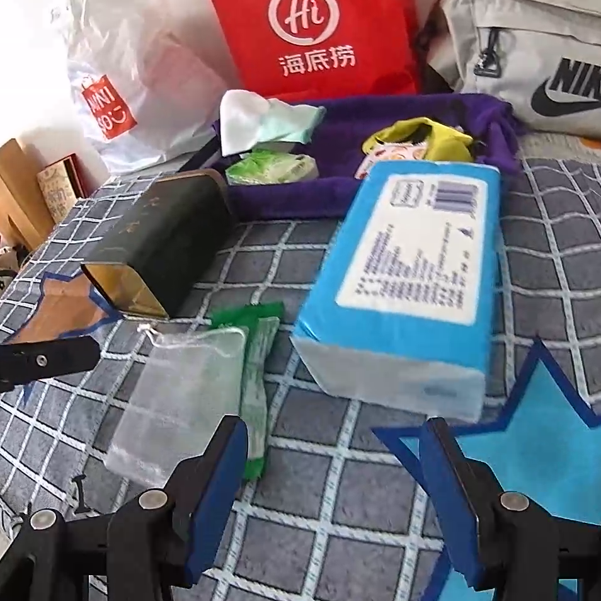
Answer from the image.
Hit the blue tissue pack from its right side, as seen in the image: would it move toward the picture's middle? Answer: yes
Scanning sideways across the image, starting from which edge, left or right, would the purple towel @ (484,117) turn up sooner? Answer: right
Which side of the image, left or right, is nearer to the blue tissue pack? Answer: right
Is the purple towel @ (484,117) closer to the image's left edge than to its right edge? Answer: no
